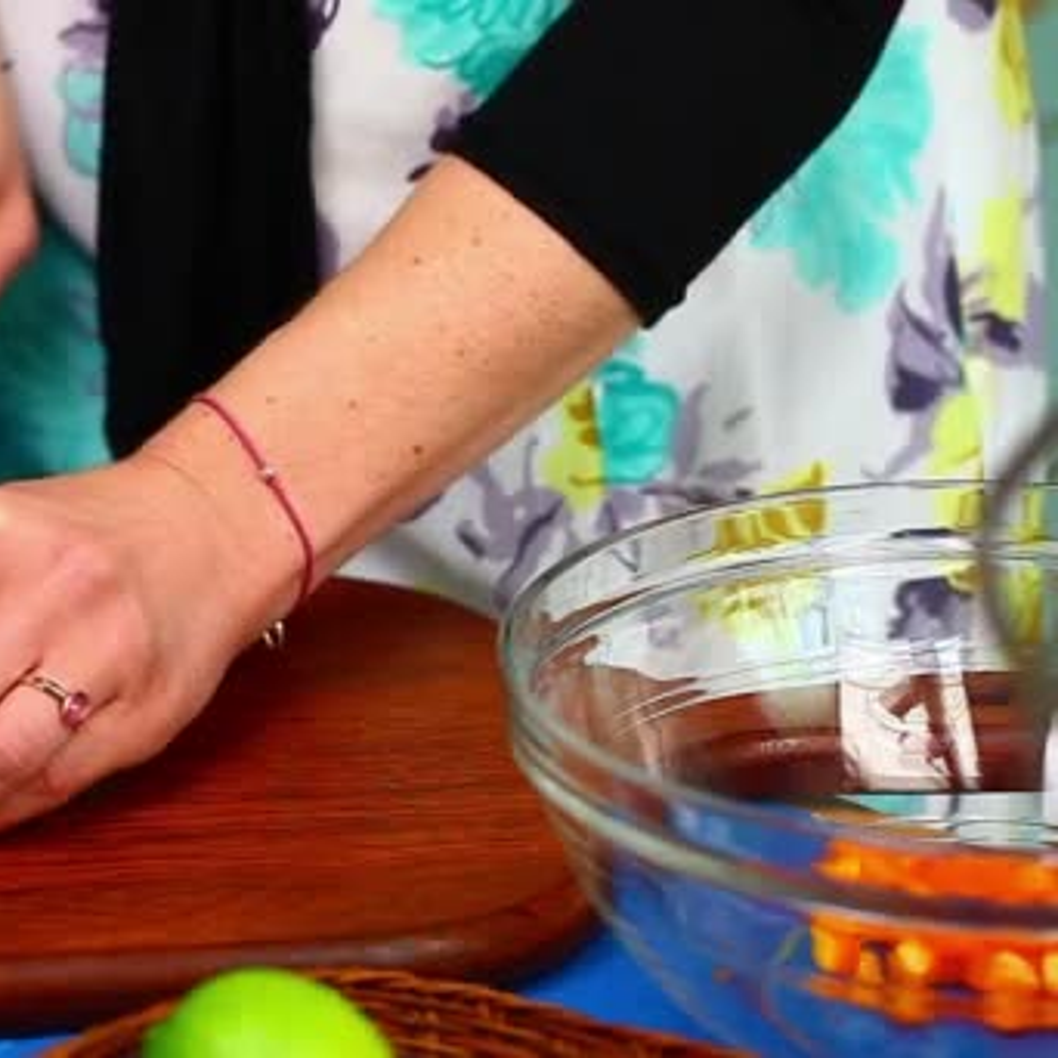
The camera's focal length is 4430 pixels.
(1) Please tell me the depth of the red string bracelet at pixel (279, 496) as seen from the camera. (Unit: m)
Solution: I'd say 1.331 m.
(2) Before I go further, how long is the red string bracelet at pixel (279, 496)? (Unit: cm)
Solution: Roughly 6.8 cm at its longest.
